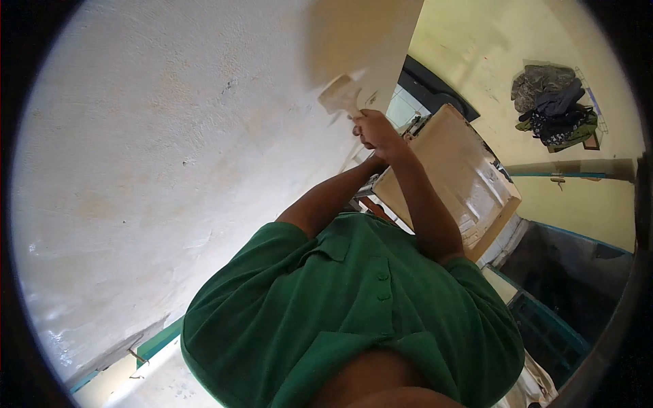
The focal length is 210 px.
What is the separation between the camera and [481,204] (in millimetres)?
435

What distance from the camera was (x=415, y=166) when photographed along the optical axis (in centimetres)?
32.6

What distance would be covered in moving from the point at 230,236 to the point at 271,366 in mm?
667

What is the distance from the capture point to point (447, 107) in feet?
1.271

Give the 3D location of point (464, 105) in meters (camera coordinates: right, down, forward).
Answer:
(1.196, -0.892, 1.439)

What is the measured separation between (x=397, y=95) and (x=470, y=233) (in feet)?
6.070

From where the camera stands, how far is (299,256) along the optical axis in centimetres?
25.9

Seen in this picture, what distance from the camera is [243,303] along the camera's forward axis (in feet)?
0.567

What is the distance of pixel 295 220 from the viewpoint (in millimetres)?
377

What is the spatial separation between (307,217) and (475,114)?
73.07 inches

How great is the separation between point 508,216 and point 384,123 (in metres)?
0.404

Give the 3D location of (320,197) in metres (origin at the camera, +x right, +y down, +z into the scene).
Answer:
(-0.019, -0.015, 0.403)

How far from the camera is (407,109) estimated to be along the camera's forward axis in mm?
1823

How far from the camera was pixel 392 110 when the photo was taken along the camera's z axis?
1950mm

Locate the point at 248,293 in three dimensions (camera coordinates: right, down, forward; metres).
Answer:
(-0.083, 0.089, 0.186)

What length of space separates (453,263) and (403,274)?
128 mm

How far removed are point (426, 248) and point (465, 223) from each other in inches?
8.56

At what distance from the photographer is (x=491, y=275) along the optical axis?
5.442 feet
